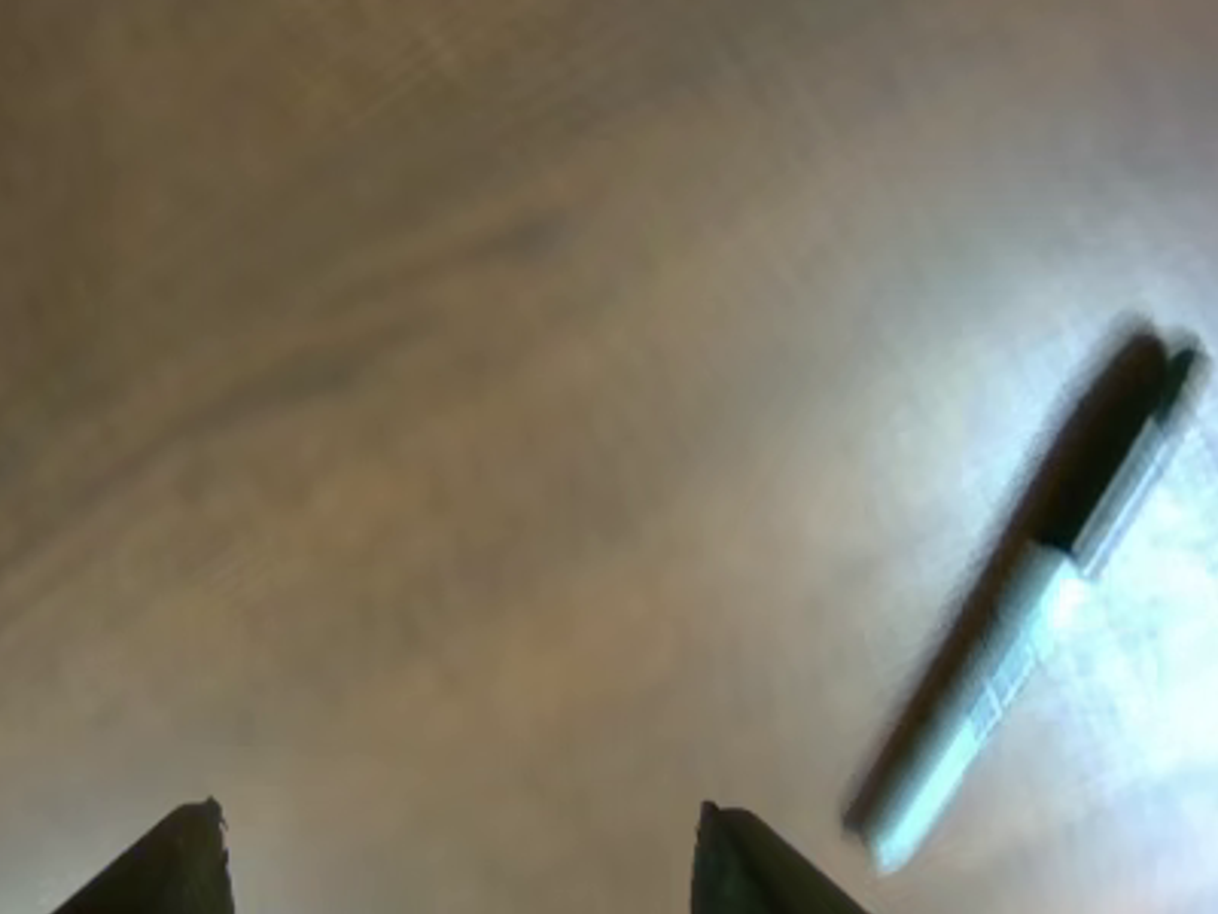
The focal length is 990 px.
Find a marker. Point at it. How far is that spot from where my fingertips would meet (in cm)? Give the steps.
Where the fingertips would meet: at (464, 853), depth ≈ 9.5 cm
Marker: at (1100, 464), depth ≈ 21.5 cm
Ahead = object depth - fingertip depth = 21.5 - 9.5 = 12.0 cm
Right of the fingertips ≈ 13.9 cm
Down from the fingertips ≈ -4.0 cm
Distance = √(ahead² + right² + down²) = √(12.0² + 13.9² + (-4.0)²) = 18.8 cm
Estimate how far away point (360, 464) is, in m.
0.221
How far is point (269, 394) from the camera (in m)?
0.217
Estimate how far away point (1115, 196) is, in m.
0.198
